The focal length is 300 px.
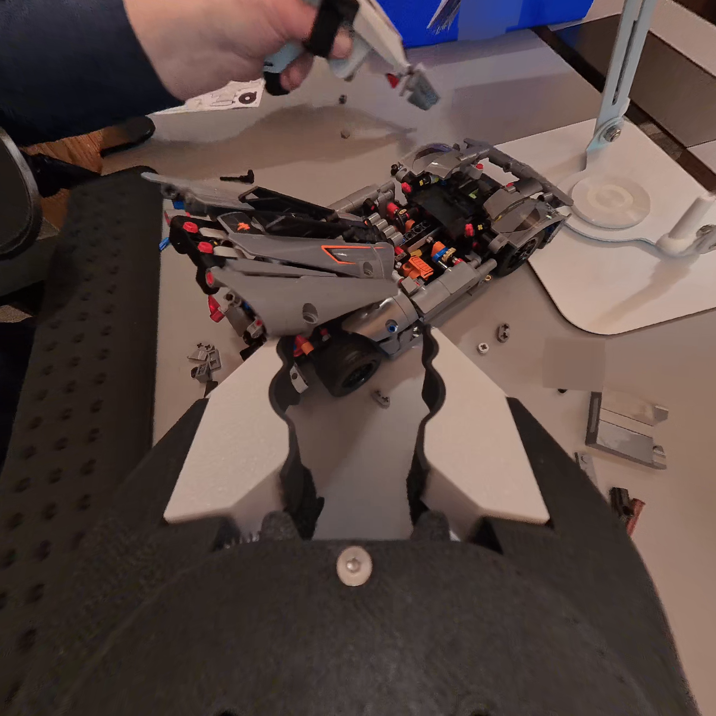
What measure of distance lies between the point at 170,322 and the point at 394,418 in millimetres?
215

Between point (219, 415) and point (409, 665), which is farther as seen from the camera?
point (219, 415)

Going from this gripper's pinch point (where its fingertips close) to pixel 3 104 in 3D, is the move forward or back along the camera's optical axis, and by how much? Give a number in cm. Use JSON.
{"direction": "forward", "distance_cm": 13.3}

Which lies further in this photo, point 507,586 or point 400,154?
point 400,154

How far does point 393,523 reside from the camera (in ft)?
0.618

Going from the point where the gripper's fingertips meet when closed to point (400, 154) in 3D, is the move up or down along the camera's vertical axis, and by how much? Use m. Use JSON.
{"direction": "up", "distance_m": 0.207}

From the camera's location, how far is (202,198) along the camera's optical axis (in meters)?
0.137

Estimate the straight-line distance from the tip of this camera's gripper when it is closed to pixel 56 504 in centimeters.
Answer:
23.0

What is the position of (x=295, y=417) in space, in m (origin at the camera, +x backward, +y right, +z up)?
(-0.223, -0.046, -0.044)

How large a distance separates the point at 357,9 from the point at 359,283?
0.964 ft

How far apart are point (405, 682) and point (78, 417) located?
0.275m

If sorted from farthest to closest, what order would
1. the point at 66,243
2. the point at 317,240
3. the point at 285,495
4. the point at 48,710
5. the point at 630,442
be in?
the point at 66,243, the point at 630,442, the point at 317,240, the point at 285,495, the point at 48,710

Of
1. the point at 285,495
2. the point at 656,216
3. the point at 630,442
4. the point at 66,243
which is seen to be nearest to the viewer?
the point at 285,495

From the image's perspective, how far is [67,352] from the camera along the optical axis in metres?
0.241

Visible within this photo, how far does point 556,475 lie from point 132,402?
0.264 meters

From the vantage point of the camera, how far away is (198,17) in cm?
26.3

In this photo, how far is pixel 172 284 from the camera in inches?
11.26

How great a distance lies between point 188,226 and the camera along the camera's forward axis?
13.0cm

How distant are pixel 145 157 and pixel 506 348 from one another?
0.470 meters

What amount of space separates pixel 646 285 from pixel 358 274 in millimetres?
234

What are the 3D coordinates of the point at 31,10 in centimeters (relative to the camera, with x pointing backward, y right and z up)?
(-25.2, -27.3, 29.1)

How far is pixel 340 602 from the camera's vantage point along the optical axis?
0.045 metres

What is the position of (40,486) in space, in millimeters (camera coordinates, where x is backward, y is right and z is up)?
(-200, -211, -86)

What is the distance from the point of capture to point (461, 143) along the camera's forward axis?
0.324 m

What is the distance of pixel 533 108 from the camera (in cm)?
33.4

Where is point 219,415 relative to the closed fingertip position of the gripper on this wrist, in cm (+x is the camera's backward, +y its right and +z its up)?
(7.0, -3.9, -3.1)

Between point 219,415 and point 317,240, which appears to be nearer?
point 219,415
